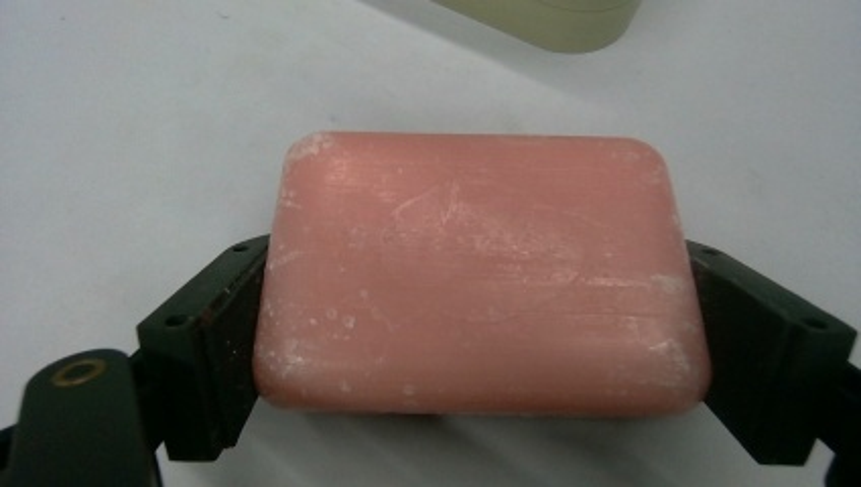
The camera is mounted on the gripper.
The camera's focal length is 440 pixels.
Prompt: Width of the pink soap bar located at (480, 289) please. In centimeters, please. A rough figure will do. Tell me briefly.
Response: Roughly 5 cm.

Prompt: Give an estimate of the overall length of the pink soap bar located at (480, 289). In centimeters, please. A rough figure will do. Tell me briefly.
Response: Best guess, 7 cm.

